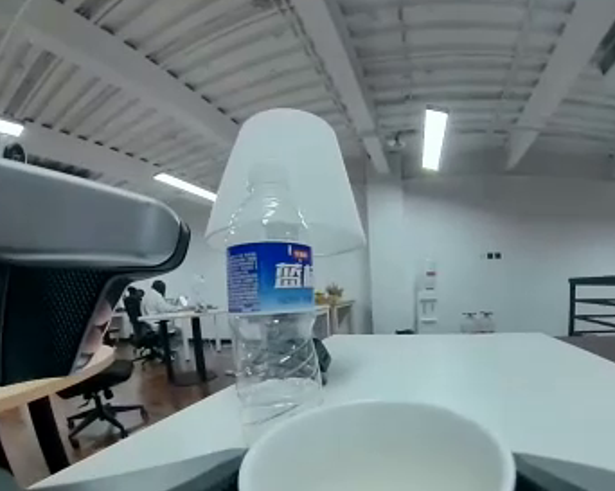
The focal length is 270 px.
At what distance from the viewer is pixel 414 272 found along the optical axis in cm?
355.9

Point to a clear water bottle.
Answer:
(277, 308)

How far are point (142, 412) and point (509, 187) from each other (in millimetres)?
4844

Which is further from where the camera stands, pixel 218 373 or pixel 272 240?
pixel 218 373

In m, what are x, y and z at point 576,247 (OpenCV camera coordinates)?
(3.676, -0.221, 2.670)

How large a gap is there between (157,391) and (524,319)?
4.533 meters

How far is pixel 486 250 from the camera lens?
3213 mm

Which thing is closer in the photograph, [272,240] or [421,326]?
[272,240]

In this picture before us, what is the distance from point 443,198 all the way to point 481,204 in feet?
1.780

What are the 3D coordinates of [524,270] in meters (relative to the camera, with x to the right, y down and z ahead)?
(2.927, 0.199, 2.955)

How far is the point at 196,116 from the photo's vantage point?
107.19 inches

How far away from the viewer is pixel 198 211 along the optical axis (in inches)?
202.11

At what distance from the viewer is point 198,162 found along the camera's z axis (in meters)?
4.145

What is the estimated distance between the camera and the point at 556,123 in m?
2.406

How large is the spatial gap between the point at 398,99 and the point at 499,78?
1027 millimetres

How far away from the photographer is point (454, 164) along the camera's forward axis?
3547mm

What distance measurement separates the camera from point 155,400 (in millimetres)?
2099

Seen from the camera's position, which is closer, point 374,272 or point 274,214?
point 274,214
